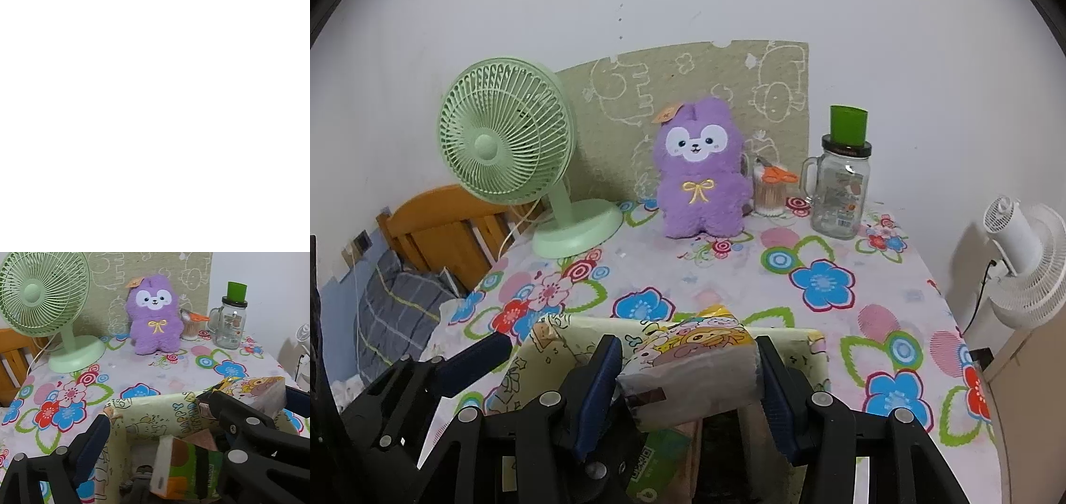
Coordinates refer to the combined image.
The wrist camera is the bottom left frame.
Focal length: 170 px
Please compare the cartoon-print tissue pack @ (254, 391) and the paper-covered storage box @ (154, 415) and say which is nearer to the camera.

The cartoon-print tissue pack.

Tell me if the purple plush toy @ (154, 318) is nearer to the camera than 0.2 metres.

No.

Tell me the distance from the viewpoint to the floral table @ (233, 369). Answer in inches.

14.2 inches.

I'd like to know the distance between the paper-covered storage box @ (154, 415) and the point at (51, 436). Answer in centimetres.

19.8 centimetres.

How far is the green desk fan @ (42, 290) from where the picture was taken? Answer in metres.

0.211 metres.

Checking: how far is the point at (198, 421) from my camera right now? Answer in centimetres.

19.3 centimetres.

